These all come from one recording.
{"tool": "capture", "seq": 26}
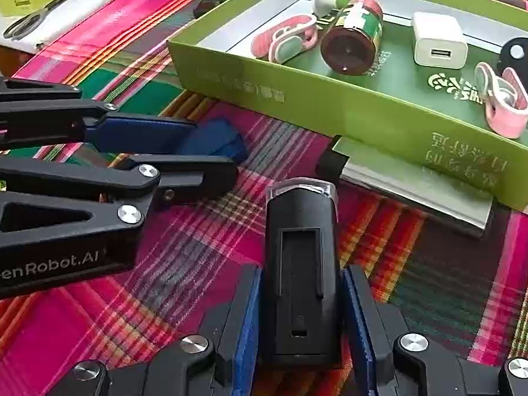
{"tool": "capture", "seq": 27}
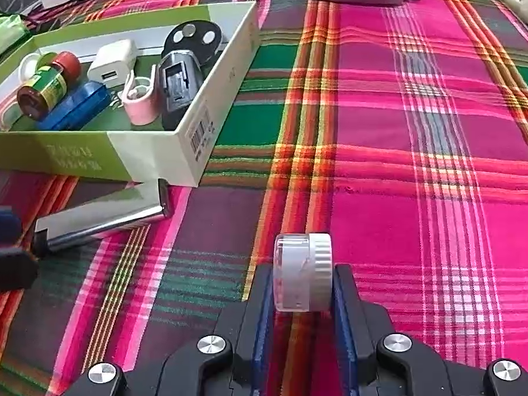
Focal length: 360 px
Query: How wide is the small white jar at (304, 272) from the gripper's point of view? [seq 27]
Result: 1.9 centimeters wide.
